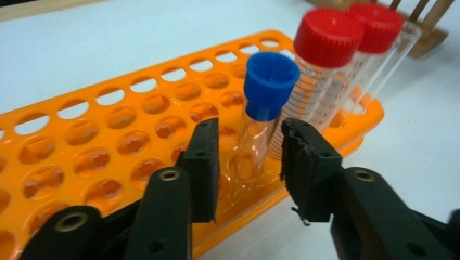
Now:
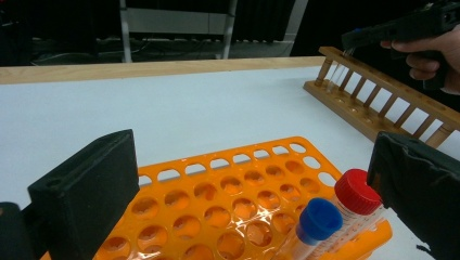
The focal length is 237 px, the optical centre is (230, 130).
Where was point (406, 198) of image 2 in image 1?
on the gripper
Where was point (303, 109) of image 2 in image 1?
[280, 11]
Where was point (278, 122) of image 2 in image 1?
[252, 29]
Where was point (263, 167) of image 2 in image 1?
[228, 70]
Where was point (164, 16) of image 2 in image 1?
out of view
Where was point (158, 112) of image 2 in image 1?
[109, 40]
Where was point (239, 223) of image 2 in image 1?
hidden
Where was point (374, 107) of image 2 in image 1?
out of view
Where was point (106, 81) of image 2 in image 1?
[40, 17]
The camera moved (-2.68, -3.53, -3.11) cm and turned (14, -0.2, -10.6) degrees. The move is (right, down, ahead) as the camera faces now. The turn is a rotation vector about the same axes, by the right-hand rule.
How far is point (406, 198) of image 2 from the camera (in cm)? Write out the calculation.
Match in image 1: it moves with the camera, so can't triangulate
Depth ≈ 7.0 cm
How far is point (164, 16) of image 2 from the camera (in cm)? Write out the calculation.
Match in image 1: out of view, so can't triangulate
Depth ≈ 159.9 cm
